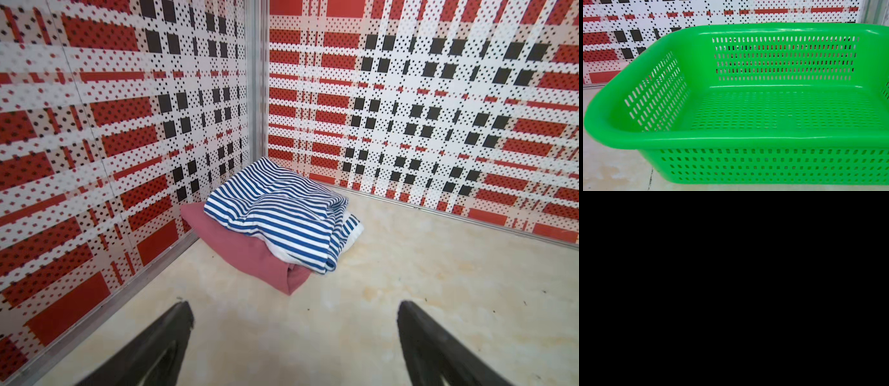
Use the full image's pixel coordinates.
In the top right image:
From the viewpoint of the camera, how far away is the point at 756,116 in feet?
1.074

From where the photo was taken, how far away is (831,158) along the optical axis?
0.591ft

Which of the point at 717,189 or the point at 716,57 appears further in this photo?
the point at 716,57

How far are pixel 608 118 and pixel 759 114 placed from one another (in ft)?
0.624

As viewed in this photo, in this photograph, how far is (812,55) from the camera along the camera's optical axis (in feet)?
1.188

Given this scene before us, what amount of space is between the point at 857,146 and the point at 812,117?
6.62 inches

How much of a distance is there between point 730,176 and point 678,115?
0.472ft

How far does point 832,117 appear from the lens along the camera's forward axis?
1.009 feet

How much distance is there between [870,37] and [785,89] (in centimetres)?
15.4

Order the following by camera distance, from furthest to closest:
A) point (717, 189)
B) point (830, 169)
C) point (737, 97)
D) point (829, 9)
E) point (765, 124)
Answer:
point (829, 9), point (737, 97), point (765, 124), point (717, 189), point (830, 169)

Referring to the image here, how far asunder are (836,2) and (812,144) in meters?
0.384

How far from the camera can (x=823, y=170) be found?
19.1 cm

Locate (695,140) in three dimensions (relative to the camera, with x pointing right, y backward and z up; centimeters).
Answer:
(-2.8, -16.2, -3.1)

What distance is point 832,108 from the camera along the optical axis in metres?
0.323

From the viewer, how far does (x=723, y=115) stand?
33.7cm

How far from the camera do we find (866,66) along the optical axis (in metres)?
0.345

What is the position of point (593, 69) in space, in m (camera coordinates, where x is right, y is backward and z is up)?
(-0.296, -0.521, 0.048)

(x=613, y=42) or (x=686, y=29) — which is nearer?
(x=686, y=29)

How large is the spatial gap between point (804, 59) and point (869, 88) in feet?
0.396

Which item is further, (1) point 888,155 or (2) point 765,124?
(2) point 765,124

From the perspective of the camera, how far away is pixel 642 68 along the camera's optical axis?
27.9 cm

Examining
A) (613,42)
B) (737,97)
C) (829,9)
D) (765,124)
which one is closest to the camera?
(765,124)

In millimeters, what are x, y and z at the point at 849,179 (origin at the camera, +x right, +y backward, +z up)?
(115, -201, -80)
